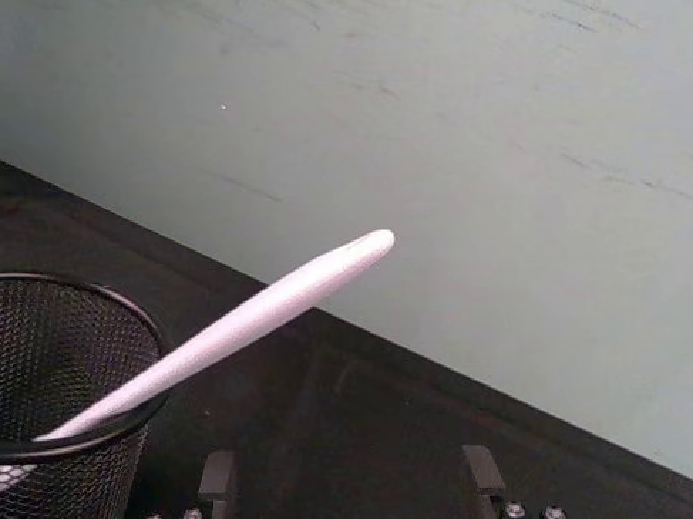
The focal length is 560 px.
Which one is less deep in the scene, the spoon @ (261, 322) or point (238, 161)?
spoon @ (261, 322)
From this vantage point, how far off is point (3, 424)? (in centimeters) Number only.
21.2
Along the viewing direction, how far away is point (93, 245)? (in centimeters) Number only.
40.8
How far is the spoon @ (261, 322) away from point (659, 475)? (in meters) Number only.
0.385
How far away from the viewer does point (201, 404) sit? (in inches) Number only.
12.4
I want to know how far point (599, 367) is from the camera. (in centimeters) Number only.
74.6
